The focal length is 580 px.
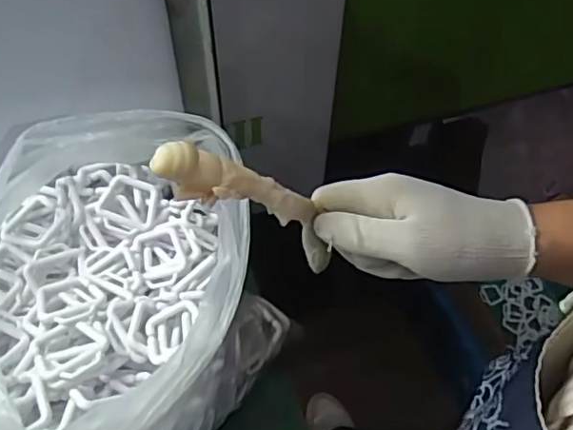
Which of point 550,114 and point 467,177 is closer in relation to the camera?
point 467,177

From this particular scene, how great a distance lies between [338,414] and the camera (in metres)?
1.348

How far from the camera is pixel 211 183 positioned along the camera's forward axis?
32.0cm

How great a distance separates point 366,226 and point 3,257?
344 mm

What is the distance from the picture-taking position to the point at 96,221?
0.544 m

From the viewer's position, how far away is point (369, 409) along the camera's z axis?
53.44 inches

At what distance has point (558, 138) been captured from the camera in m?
1.477

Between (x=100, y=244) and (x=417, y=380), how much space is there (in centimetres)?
99.6

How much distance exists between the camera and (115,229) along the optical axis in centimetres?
54.2

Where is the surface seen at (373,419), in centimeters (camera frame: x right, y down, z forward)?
(19.5, 45.7, 135.4)

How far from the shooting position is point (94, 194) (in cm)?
54.6

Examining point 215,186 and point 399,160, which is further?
point 399,160

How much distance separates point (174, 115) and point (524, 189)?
119.6 cm

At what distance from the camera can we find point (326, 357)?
1.350m

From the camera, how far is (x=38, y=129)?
1.561 feet

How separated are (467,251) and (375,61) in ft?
1.247

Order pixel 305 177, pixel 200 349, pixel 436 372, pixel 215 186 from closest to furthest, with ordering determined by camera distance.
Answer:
pixel 215 186 < pixel 200 349 < pixel 305 177 < pixel 436 372

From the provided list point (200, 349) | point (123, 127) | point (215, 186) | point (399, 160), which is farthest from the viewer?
point (399, 160)

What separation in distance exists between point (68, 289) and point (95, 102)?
31.4 cm

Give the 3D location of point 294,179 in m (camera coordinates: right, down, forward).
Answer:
(0.010, -0.043, 0.697)

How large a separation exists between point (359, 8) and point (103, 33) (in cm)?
29.7

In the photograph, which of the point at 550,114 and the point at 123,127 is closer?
the point at 123,127

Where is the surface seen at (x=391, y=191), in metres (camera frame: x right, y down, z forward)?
(0.064, -0.014, 0.354)
